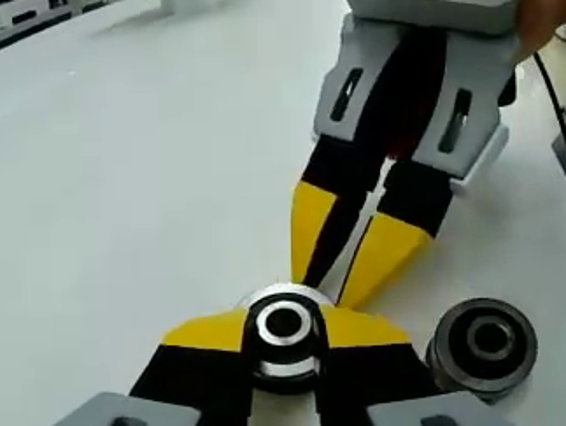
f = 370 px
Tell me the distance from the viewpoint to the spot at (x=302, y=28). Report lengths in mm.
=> About 513 millimetres.
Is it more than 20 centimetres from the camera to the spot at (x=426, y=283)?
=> Nope.
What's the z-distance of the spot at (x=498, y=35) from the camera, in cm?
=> 11.7 centimetres from the camera.
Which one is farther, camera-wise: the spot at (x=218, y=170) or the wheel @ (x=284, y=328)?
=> The spot at (x=218, y=170) is the more distant one.
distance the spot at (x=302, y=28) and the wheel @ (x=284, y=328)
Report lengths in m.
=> Close to 0.497 metres.
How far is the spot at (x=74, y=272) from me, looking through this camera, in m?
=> It's 0.180 metres away.
